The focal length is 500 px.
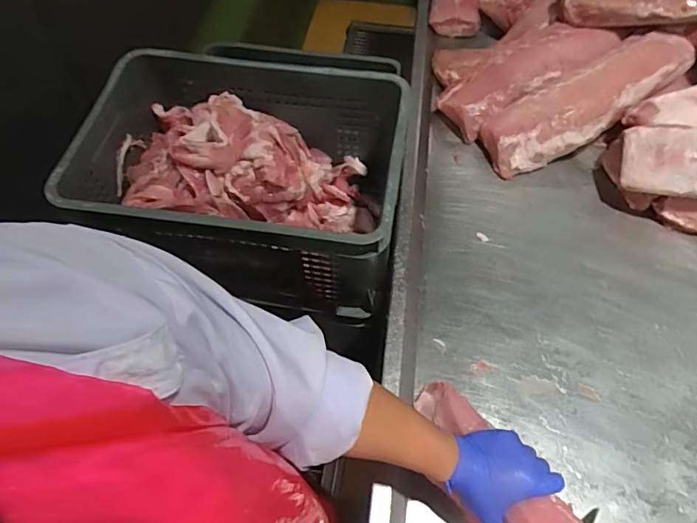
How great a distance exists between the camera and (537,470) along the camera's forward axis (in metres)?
0.587

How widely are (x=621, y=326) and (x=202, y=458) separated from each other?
0.740m

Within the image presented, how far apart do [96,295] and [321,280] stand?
0.559 metres

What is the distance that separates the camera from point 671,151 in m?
0.851

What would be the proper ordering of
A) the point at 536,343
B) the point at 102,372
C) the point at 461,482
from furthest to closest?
the point at 536,343
the point at 461,482
the point at 102,372

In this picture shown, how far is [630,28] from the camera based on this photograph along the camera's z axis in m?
1.011

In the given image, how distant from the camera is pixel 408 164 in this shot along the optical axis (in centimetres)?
91.8

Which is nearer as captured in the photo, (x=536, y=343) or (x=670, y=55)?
(x=536, y=343)

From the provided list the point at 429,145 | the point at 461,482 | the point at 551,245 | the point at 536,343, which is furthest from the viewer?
the point at 429,145

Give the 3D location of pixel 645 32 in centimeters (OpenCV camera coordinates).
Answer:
(60.2, -46.3, 101.3)

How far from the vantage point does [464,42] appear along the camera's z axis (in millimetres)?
1193

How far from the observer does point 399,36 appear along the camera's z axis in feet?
7.618

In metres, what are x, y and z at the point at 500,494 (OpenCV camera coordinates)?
(0.175, 0.269, 0.577)

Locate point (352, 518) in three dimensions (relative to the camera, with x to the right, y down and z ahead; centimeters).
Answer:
(0.8, 49.5, 96.4)

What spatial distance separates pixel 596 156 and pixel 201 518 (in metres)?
0.979

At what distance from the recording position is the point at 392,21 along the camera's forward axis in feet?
7.429

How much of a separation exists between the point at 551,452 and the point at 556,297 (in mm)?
252

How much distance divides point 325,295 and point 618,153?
62.4cm

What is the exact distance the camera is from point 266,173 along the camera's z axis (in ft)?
2.594

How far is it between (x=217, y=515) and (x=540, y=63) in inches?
38.94

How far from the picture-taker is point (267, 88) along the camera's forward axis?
881mm

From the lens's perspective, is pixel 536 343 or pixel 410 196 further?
pixel 410 196
